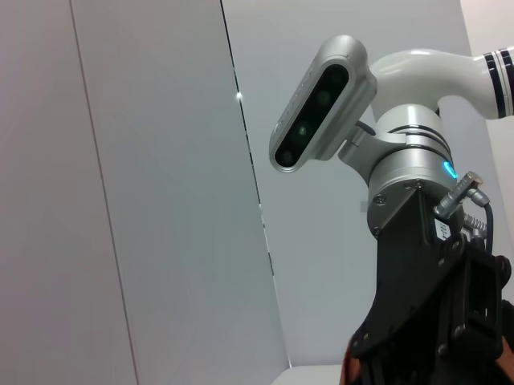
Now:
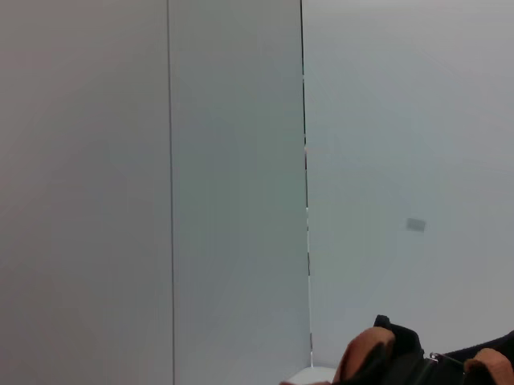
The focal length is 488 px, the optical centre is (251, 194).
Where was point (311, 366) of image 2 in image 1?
[290, 367]
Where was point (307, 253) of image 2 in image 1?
[267, 256]
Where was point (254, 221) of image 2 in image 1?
[205, 234]
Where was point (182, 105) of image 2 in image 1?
[105, 126]
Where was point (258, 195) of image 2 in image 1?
[204, 206]
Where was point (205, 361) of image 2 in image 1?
out of view
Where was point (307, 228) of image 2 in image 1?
[262, 230]
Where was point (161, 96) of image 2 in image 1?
[79, 120]
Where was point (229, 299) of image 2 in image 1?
[191, 321]
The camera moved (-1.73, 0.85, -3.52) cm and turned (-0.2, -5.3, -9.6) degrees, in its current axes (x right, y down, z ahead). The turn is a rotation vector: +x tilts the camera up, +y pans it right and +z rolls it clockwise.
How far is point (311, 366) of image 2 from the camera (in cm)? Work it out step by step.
Match in image 1: (290, 367)
Lens distortion: small
Without the rotation = (290, 367) rotated by (0.2, 5.3, 9.6) degrees = (306, 375)
Parallax in y = 375 - 366 = 9 px, too small to triangulate
Depth ≈ 103.1 cm
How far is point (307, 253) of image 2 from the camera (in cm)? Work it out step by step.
Match in image 1: (267, 256)
Lens distortion: small
Without the rotation = (267, 256) rotated by (0.2, 5.3, 9.6) degrees = (302, 260)
Parallax in y = 260 - 253 = 7 px, too small to triangulate
Depth ≈ 103.6 cm
